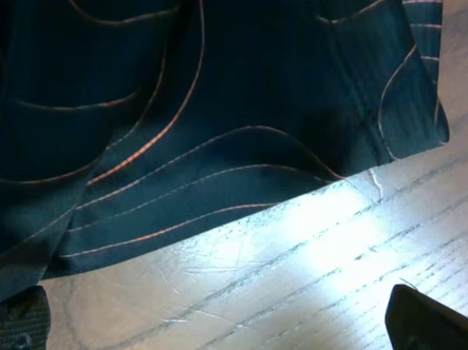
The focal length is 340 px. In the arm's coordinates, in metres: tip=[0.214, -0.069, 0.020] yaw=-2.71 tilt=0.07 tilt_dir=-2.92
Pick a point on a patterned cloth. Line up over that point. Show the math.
Patterned cloth: at (103, 124)
Where the gripper would land: (209, 243)
Offset right in the image ≈ -0.026 m
Offset up in the image ≈ 0.052 m
Image right, in the arm's axes = (cos(yaw), sin(yaw)) = (cos(-2.71), sin(-2.71)) = (-0.908, -0.418)
Image up, in the arm's axes = (-sin(yaw), cos(yaw)) = (0.418, -0.908)
Move = offset right × image right + offset up × image up = -0.026 × (-0.908, -0.418) + 0.052 × (0.418, -0.908) = (0.045, -0.036) m
Target = tip + move = (0.214, -0.069) + (0.045, -0.036) = (0.259, -0.105) m
Distance to move = √(0.045² + (-0.036)²) = 0.058 m
Lined up before the move (within 0.02 m)? 0.058 ≥ 0.02, so no
